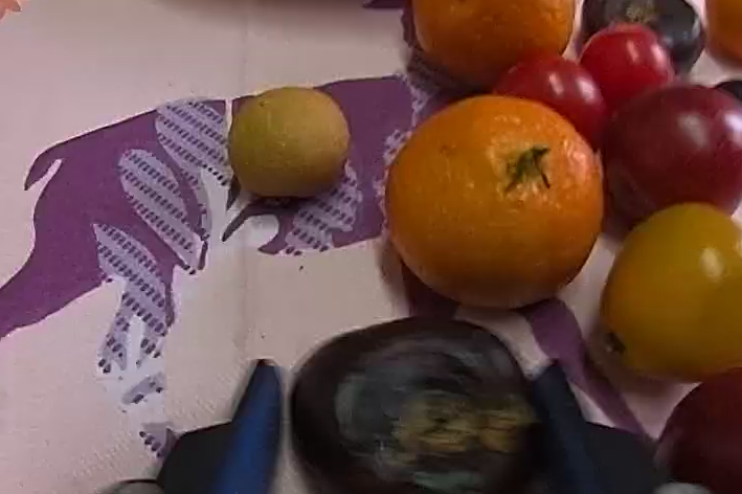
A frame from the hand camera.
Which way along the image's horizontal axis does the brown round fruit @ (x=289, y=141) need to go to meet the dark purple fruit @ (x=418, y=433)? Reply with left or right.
right
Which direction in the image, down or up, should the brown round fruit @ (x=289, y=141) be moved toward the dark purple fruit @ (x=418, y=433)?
down
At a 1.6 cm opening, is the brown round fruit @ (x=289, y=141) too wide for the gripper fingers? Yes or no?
yes
